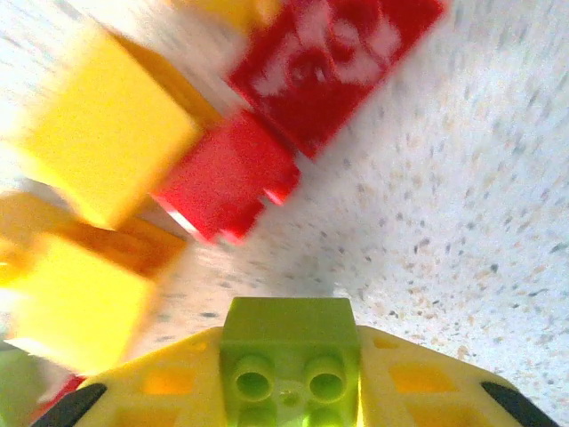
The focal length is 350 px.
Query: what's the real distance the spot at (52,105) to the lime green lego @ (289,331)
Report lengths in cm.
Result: 7.8
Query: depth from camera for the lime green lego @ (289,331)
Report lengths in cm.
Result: 7.8
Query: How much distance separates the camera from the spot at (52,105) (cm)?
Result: 8.4
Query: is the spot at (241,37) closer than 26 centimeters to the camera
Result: yes
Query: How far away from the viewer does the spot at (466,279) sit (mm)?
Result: 121
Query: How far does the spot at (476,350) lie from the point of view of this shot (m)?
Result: 0.127
